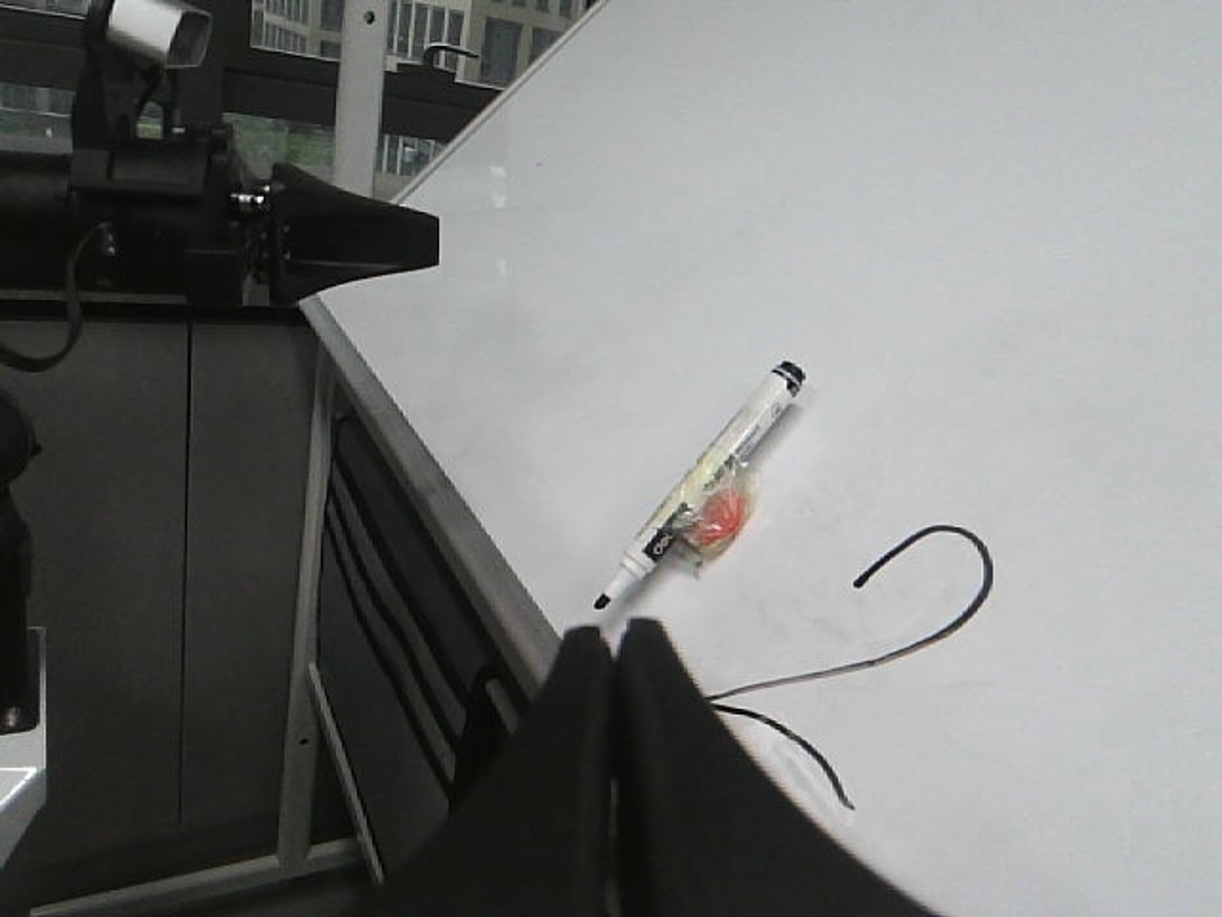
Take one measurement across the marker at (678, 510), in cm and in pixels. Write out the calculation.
Actual size ≈ 13.9 cm
Opposite edges: (597, 608), (797, 368)
Apparent size = sqrt((797 - 597)^2 + (608 - 368)^2) = 312 px
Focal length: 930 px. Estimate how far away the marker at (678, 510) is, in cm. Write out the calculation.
Distance from the camera = focal length * actual size / apparent size = 930 * 13.9 / 312 = 41.4 cm
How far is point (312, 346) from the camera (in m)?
0.976
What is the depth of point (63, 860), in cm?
114.3
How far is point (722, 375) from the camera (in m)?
0.473
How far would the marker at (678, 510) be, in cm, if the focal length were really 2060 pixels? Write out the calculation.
Distance from the camera = focal length * actual size / apparent size = 2060 * 13.9 / 312 = 91.8 cm
